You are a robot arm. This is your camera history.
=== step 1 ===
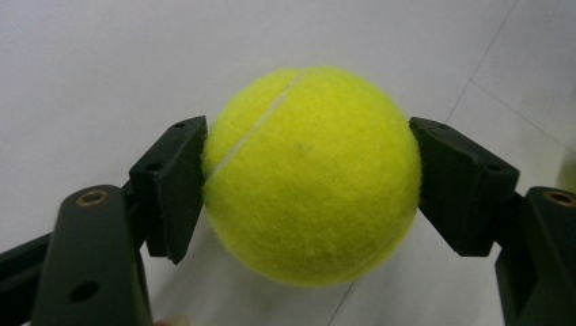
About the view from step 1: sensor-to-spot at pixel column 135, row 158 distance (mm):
117
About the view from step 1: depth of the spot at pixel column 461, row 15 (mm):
185
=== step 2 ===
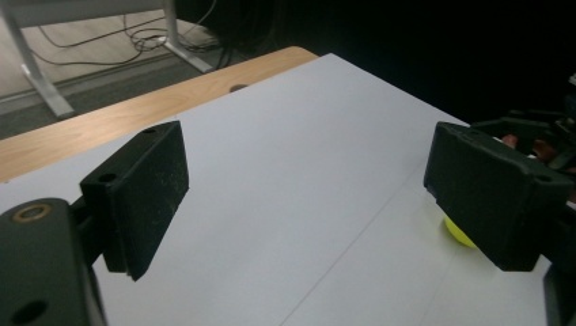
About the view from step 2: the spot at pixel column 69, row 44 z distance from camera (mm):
1829
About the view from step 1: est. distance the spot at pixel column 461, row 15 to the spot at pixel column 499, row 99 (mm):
62
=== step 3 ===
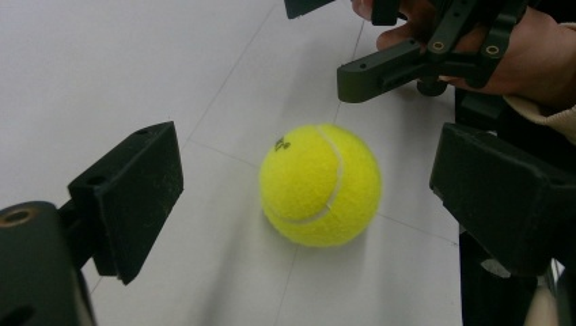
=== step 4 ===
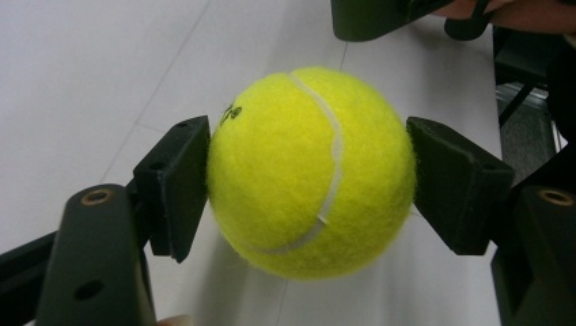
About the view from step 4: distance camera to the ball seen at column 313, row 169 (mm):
78
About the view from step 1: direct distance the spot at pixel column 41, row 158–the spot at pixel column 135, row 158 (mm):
33
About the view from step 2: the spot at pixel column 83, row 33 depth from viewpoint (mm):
1955
